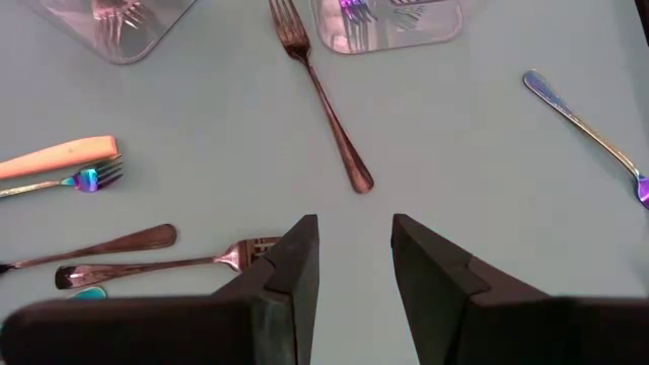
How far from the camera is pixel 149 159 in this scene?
292mm

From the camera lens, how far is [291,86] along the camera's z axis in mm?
311

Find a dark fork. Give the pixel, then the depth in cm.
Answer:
(322,101), 30.6 cm

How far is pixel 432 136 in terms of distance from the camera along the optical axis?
30.5cm

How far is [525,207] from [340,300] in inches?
7.28

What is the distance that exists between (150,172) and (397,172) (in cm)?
21.9

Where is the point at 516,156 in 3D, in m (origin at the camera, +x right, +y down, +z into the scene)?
(0.178, -0.023, 0.303)

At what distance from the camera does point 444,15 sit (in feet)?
1.077

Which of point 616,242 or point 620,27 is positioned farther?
point 620,27

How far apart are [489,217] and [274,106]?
21.8 cm

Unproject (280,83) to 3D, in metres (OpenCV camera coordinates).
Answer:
(-0.041, -0.093, 0.311)

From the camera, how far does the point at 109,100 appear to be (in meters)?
0.303

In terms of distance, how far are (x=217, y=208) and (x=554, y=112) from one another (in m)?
0.327

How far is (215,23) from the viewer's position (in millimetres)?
323

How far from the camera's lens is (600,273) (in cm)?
28.3

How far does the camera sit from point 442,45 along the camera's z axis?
0.325 metres

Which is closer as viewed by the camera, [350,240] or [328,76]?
[350,240]

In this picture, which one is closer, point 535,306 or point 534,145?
point 535,306
